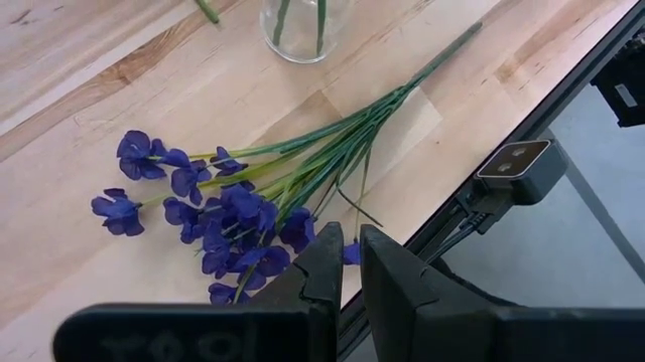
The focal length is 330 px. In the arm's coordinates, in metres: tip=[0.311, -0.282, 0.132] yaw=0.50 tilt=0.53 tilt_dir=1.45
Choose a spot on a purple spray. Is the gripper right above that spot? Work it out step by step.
Purple spray: pixel (227, 215)
Going straight down, the gripper lands at: (292, 226)
Error right in the picture ≈ -0.038 m
Error up in the picture ≈ 0.007 m
Picture right, in the arm's axes = (cos(yaw), sin(yaw)) = (cos(0.50), sin(0.50)) = (0.878, 0.479)
Picture up, in the arm's axes = (-sin(yaw), cos(yaw)) = (-0.479, 0.878)
Move = error right × picture right + error up × picture up = -0.038 × (0.878, 0.479) + 0.007 × (-0.479, 0.878) = (-0.037, -0.012) m
New position = tip + move = (0.311, -0.282) + (-0.037, -0.012) = (0.274, -0.294) m
Length of the move = √((-0.037)² + (-0.012)²) = 0.039 m
Lined up (within 0.02 m)? 0.039 ≥ 0.02, so no
